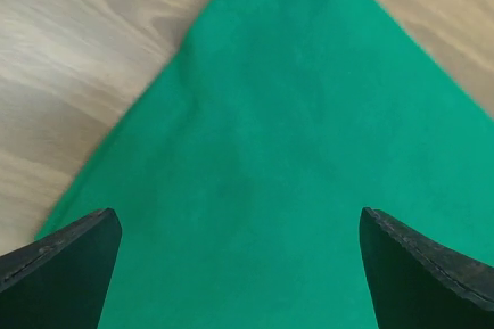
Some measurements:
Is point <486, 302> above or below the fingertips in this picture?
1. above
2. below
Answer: 2.
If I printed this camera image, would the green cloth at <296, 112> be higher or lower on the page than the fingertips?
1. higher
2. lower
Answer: 1.
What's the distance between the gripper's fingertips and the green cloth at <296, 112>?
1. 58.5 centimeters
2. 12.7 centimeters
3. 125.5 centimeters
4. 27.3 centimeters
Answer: 2.
